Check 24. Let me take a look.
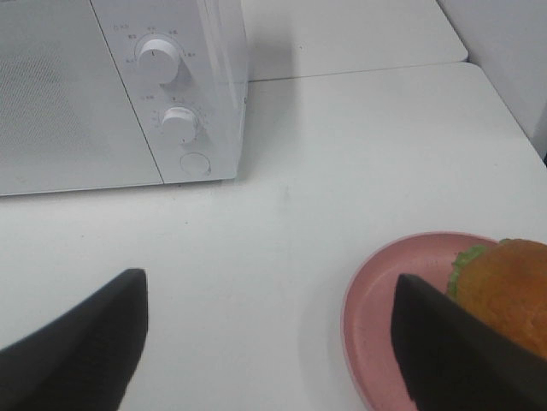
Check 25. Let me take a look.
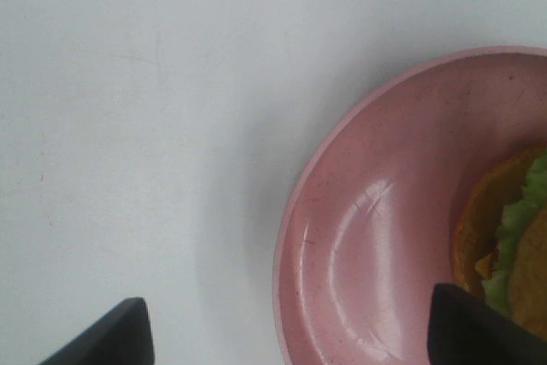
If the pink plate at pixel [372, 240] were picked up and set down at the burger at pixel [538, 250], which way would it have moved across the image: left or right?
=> Right.
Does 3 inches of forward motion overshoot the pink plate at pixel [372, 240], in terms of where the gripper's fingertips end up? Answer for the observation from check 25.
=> No.
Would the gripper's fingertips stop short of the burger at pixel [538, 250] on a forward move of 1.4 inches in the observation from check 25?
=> Yes.
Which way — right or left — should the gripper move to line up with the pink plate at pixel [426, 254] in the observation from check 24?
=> Right.
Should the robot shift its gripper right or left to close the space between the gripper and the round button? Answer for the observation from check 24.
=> Left.
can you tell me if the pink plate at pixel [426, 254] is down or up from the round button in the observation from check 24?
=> Down.
